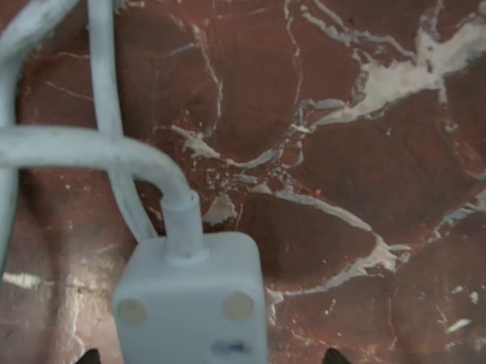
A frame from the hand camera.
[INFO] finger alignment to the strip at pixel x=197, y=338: Left 0.4 cm / up 1.9 cm.
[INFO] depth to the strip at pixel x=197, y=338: 8.1 cm.
